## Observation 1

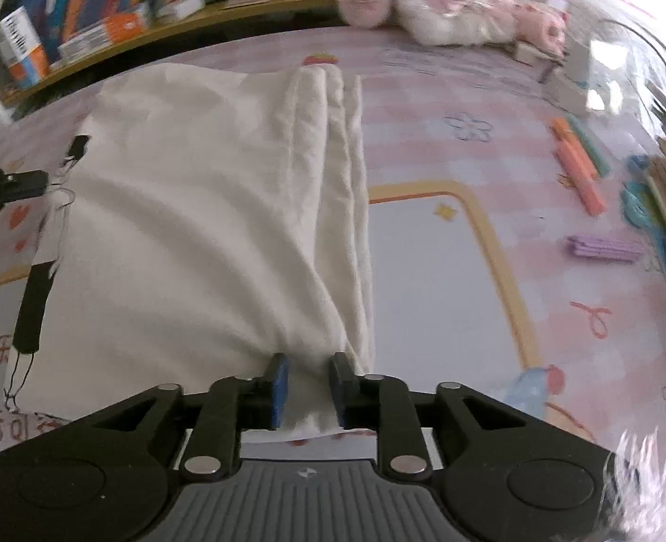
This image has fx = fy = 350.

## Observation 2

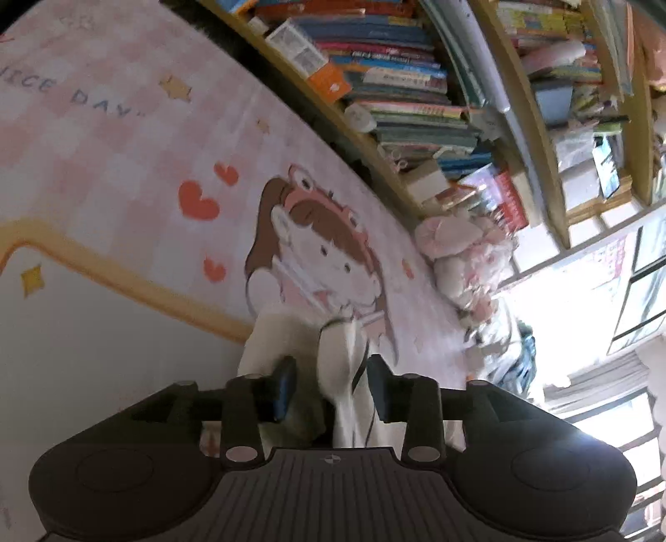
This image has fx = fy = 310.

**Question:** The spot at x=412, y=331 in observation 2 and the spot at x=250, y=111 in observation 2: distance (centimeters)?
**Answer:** 33.3

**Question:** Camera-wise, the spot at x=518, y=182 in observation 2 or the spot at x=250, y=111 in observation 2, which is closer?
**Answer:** spot at x=250, y=111 in observation 2

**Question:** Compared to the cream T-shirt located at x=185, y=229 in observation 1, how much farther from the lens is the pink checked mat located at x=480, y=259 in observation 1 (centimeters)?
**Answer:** 4.5

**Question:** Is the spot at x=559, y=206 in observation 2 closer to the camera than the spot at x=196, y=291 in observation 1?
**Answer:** no

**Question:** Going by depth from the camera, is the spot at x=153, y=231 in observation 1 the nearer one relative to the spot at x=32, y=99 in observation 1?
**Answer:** yes

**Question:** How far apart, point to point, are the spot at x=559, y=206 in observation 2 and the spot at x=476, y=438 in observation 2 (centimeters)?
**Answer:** 69.4

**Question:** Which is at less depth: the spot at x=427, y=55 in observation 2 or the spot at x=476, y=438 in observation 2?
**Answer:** spot at x=476, y=438 in observation 2

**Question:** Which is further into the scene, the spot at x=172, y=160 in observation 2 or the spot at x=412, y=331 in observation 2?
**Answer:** spot at x=412, y=331 in observation 2

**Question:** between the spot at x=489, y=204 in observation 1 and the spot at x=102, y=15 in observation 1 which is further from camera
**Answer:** spot at x=102, y=15 in observation 1

